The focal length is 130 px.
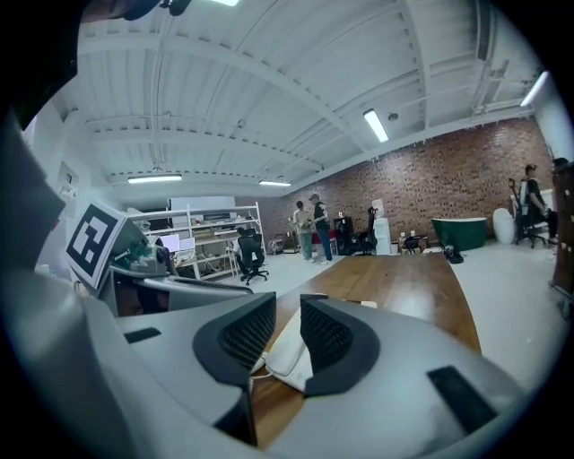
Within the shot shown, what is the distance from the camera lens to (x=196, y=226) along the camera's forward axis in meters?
2.747

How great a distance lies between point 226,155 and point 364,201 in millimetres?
3419

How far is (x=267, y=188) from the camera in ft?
15.448

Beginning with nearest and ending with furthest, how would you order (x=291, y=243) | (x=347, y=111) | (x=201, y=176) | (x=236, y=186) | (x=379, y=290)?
(x=379, y=290), (x=347, y=111), (x=201, y=176), (x=236, y=186), (x=291, y=243)

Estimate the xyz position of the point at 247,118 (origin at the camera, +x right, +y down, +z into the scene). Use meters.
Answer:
(-0.642, -1.695, 1.715)

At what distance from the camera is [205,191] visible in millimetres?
3418

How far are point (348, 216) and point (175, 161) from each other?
4.362m

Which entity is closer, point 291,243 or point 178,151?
point 178,151

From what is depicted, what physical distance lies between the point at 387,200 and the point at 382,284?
3148 millimetres

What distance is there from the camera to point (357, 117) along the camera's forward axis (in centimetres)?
191.9

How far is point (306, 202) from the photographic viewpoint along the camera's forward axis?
14.995 ft

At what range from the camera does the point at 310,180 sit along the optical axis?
4238 mm

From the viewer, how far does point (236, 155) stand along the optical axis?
2.678m

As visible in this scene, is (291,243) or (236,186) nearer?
(236,186)

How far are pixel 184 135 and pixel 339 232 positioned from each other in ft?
12.431

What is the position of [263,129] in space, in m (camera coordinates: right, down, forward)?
(-0.444, -1.728, 2.047)

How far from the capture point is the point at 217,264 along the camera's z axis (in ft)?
11.113
